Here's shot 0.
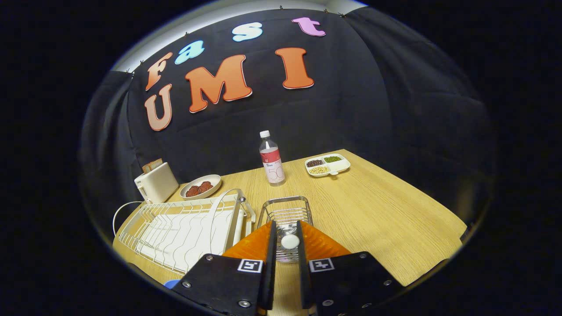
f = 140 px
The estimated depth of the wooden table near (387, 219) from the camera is 7.9 inches.
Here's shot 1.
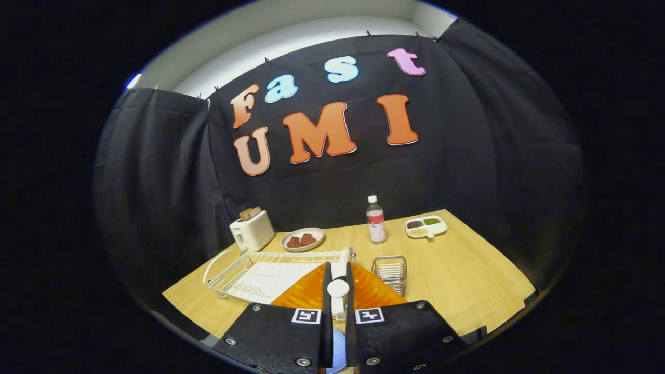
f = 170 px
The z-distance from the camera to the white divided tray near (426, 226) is 21.1 inches.
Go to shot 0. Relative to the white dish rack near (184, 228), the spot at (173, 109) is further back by 10.7 inches.
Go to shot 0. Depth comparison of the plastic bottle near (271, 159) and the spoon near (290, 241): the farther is the plastic bottle.
